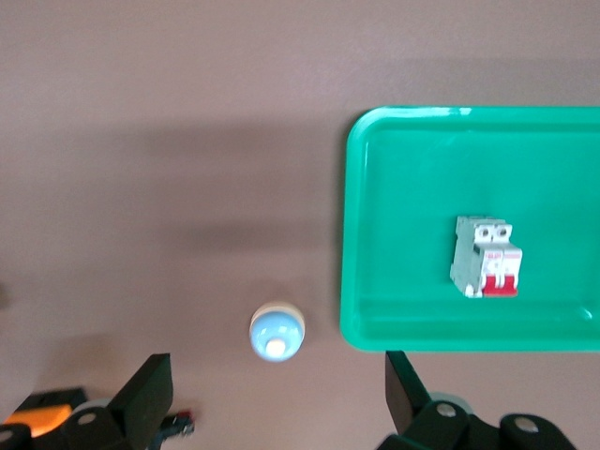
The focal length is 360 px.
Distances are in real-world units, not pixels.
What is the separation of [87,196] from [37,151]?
6.3 cm

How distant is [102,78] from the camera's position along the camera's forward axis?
1.132ft

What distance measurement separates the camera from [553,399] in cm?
46.6

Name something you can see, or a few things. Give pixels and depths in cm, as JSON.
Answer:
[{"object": "green tray", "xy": [403, 188], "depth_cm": 38.0}]

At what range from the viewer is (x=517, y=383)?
0.459 m

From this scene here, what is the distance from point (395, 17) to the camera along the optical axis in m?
0.330

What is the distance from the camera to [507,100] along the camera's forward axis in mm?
352

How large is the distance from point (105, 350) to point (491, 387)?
0.488 meters

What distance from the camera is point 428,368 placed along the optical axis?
45.1 centimetres

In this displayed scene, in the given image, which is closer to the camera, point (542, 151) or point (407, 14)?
point (407, 14)

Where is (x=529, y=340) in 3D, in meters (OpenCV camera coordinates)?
(0.258, 0.130, 0.408)

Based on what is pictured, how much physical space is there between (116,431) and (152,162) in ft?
1.040

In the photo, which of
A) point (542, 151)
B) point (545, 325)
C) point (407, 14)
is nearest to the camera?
point (407, 14)

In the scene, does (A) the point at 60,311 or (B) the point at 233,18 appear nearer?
(B) the point at 233,18

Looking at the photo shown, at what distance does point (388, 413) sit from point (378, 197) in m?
0.294

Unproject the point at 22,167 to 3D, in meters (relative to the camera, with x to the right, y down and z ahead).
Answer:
(-0.290, -0.061, 0.371)

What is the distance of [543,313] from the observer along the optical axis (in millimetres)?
424

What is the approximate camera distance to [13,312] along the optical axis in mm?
424
